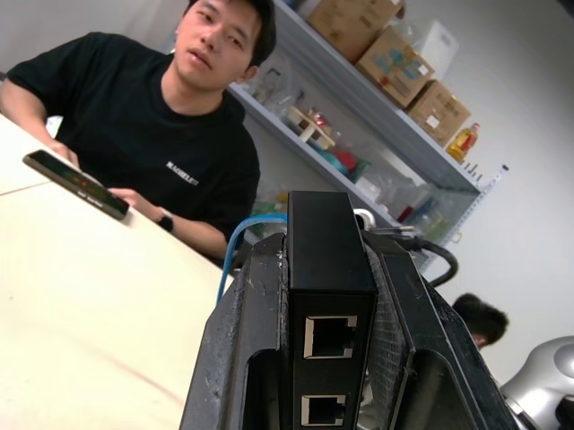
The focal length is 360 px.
**Question:** What is the distance between the camera and the small matte-black plastic box seen at 328,269?
**Answer:** about 74 mm

**Question:** Estimate the distance that separates the surface at 39,97 and the small matte-black plastic box seen at 328,269.
**Answer:** about 928 mm

**Question:** From the viewpoint of this shot, is the surface at 144,382 under 200 mm away? Answer yes or no.
**Answer:** no

**Question:** what depth is the surface at 441,311 at
**Answer:** about 67 mm

**Question:** Compute the depth of the surface at 355,25 in camera coordinates.
**Answer:** about 1294 mm

**Question:** From where the camera stands, is the surface at 39,97 or the surface at 380,249 closer?
**Answer:** the surface at 380,249

